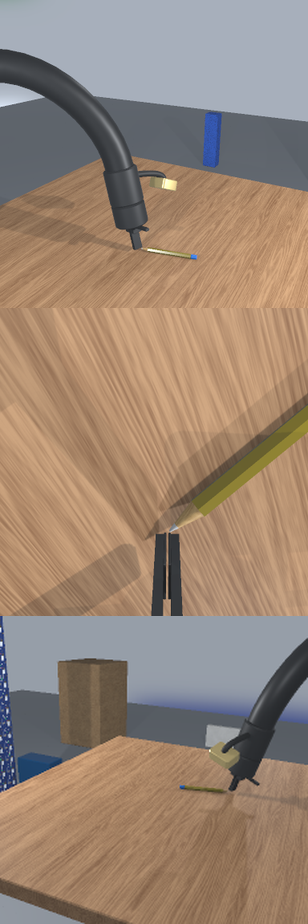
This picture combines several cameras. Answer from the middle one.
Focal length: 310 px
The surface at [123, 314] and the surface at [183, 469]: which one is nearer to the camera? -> the surface at [123, 314]
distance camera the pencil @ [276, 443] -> approx. 122 mm
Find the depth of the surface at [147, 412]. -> approx. 114 mm
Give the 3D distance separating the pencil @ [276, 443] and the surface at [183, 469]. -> approx. 38 mm
